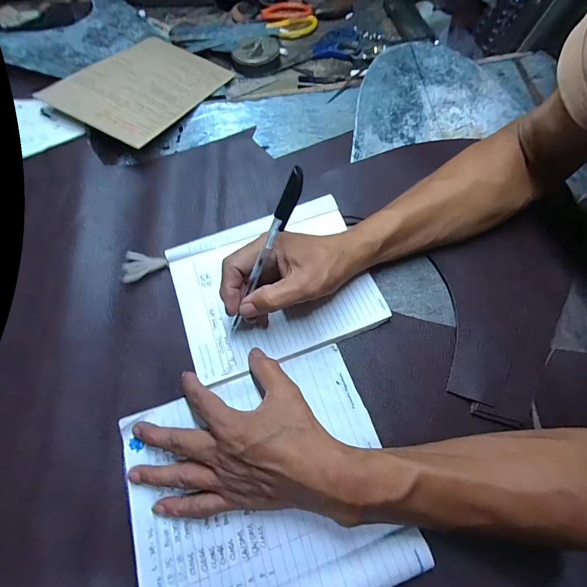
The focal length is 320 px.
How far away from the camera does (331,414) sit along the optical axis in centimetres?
29.3

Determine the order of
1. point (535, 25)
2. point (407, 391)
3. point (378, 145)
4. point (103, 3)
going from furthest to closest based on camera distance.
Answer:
point (535, 25) > point (103, 3) > point (378, 145) > point (407, 391)

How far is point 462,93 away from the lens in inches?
17.45

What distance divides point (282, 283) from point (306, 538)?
20.1cm

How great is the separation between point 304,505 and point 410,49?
57.2cm

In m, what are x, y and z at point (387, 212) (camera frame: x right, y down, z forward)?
(0.091, -0.079, 0.315)

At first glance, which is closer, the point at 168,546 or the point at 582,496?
the point at 582,496

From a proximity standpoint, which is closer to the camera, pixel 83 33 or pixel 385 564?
pixel 385 564

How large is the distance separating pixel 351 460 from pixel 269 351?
0.408 feet

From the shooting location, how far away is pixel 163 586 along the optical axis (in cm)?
23.8

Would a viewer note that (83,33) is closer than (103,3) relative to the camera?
Yes

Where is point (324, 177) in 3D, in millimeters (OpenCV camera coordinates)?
(39, -145, 405)

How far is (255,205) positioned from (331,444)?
0.910 feet

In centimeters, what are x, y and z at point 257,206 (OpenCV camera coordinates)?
(-4.3, -10.6, 39.2)

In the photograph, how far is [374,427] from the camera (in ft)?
0.946

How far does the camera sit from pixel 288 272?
27.9 centimetres

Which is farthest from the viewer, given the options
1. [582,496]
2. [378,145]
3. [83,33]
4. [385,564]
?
[83,33]

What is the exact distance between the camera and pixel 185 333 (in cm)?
32.4

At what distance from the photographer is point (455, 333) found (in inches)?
12.97

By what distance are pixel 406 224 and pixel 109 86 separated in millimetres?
431

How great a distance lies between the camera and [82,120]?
40.2cm

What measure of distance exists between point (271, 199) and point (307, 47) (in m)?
0.339

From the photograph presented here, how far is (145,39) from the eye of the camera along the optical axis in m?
0.516
